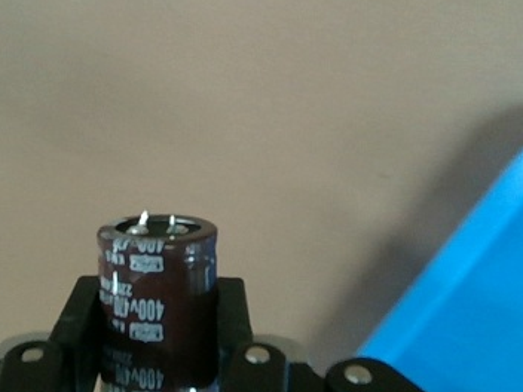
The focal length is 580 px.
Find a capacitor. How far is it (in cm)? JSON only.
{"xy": [158, 257], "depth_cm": 12.9}
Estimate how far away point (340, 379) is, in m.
0.108
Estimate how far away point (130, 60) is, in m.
0.323
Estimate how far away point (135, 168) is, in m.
0.332
